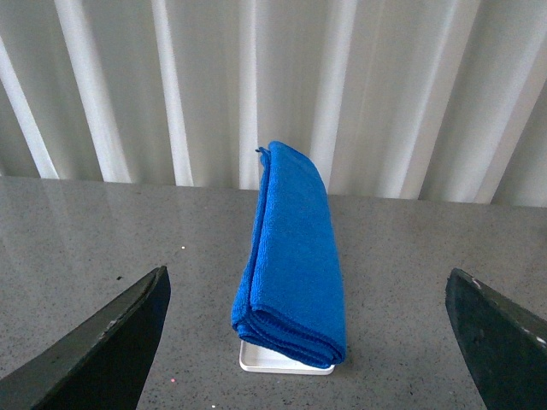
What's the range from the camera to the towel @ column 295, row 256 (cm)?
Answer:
32.6
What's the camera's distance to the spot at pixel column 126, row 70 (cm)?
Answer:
62.7
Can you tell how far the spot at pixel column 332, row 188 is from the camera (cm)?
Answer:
72.6
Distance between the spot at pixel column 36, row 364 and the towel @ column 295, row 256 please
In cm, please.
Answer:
27.2
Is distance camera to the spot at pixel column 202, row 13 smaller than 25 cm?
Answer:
nope
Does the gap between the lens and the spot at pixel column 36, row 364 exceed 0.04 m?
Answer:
yep
